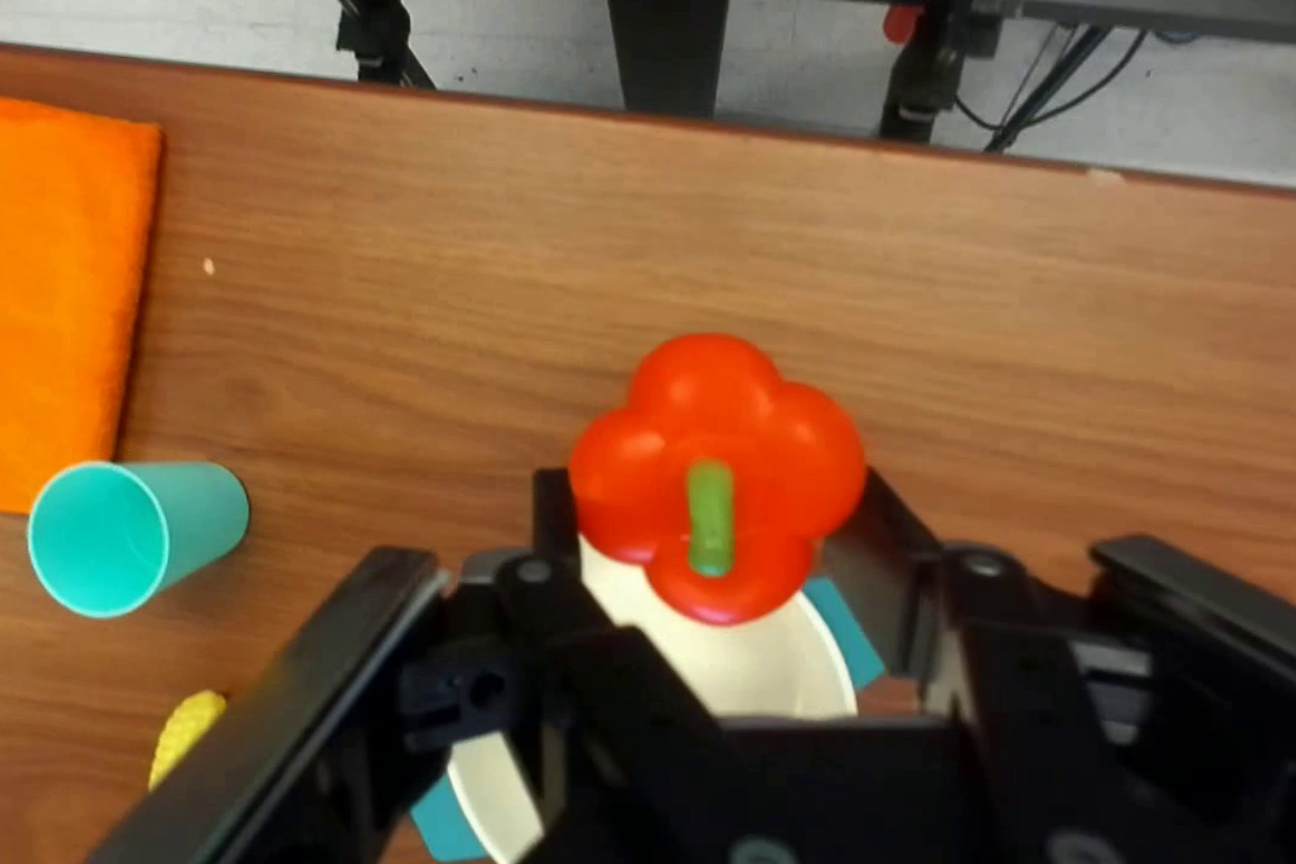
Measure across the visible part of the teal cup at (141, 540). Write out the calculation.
Physical size ≈ 7.4 cm
Edge pixels: (27, 540), (241, 540)
Size in the image = 241 - 27 = 214 px
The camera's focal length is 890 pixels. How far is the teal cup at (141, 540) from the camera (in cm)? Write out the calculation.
Depth = focal length * physical size / size in the image = 890 * 7.4 / 214 = 30.8 cm
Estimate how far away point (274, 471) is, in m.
0.36
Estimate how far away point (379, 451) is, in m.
0.35
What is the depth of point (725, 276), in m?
0.33
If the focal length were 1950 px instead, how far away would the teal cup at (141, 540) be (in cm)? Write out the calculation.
Depth = focal length * physical size / size in the image = 1950 * 7.4 / 214 = 67.4 cm
